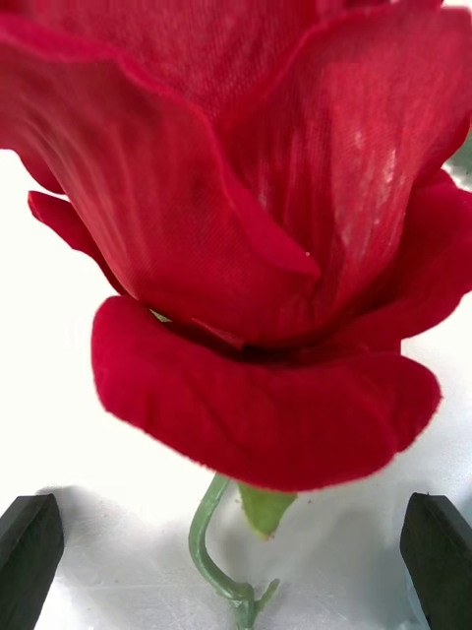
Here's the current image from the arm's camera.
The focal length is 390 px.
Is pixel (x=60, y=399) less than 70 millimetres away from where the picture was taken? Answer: no
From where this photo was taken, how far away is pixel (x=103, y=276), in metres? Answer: around 0.10 metres
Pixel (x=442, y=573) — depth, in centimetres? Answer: around 9 centimetres
